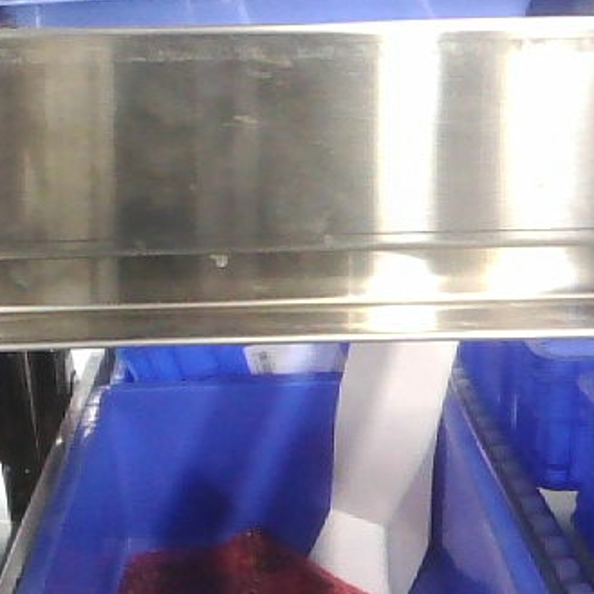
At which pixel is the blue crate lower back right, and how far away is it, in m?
(535, 381), 0.994 m
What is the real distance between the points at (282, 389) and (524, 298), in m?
0.597
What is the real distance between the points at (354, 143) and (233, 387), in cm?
65.6
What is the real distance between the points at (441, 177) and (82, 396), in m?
1.020
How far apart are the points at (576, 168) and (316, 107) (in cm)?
8.2
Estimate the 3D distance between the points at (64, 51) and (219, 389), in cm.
66.7
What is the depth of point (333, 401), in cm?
88.2
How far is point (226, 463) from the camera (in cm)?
89.6
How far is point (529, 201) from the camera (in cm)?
27.2
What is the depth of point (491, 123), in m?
0.264
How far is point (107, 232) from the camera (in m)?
0.272
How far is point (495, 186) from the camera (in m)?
0.269
